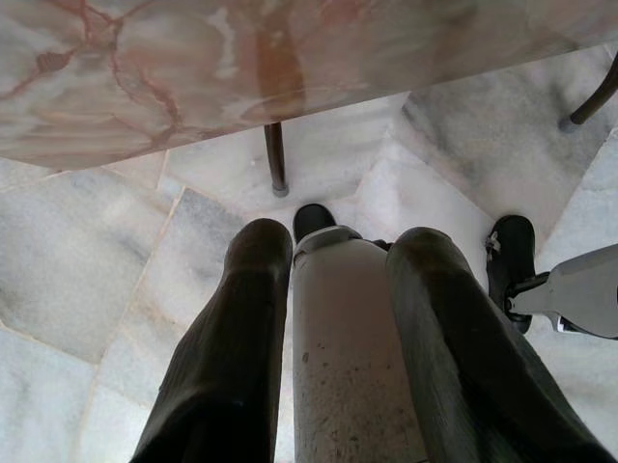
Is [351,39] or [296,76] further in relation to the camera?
[296,76]

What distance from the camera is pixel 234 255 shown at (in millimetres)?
90

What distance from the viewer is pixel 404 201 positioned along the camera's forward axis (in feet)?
2.073

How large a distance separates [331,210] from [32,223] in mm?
490

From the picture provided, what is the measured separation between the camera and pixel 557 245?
2.089 feet

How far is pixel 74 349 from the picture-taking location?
651mm

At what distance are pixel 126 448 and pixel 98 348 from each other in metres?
0.179

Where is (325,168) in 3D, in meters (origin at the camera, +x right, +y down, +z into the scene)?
(0.026, -0.103, 0.627)

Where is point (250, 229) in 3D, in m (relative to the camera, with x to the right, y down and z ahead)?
(-0.015, -0.001, 0.103)

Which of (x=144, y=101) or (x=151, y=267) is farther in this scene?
(x=151, y=267)

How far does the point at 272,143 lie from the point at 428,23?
0.272m

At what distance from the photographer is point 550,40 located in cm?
32.9

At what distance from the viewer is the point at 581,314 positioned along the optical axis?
1.303ft

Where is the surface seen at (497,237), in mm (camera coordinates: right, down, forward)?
(293, 8, 606)

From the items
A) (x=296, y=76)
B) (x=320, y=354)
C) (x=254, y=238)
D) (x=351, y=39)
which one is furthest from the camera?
(x=296, y=76)

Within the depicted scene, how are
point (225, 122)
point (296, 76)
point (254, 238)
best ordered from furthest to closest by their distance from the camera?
point (225, 122) → point (296, 76) → point (254, 238)

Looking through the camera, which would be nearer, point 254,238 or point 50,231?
point 254,238

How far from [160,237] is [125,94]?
423mm

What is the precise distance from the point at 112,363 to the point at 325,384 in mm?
665

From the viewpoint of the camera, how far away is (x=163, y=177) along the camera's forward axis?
0.628 m

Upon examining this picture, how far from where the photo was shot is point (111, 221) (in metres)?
0.635

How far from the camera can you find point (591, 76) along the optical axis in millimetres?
615

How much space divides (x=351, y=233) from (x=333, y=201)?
1.300 feet
